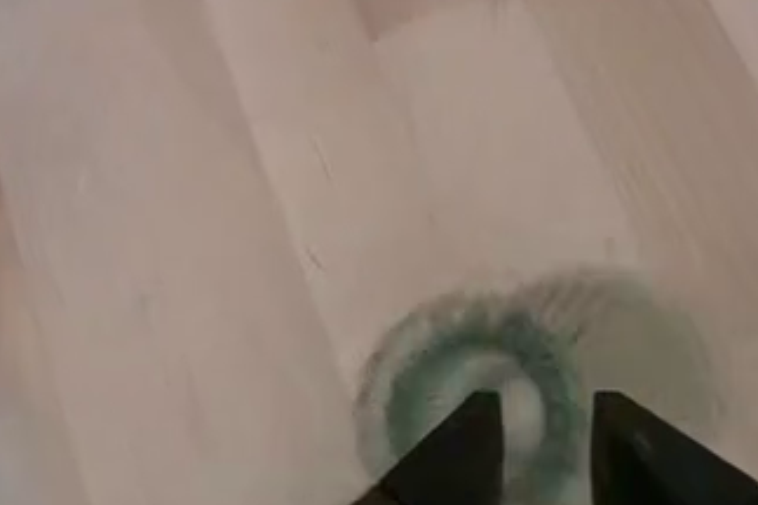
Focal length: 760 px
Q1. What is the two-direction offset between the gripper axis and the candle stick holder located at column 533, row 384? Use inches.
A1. 0.3 inches right, then 1.6 inches down.

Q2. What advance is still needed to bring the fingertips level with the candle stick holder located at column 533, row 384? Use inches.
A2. 3.7 inches.

